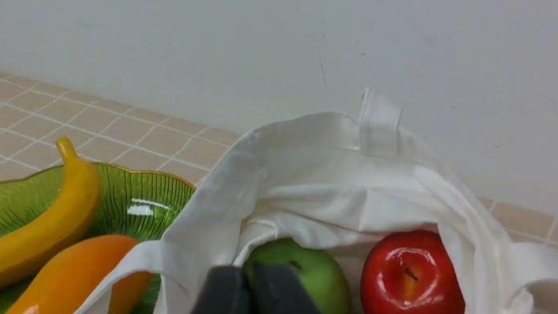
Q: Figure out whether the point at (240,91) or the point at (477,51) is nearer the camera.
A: point at (477,51)
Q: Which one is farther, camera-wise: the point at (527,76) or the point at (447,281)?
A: point at (527,76)
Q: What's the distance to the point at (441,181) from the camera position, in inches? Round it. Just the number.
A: 19
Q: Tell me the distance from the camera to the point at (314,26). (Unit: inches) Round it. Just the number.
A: 25
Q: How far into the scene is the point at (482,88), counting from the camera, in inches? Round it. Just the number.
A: 24
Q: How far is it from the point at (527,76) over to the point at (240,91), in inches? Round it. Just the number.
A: 10
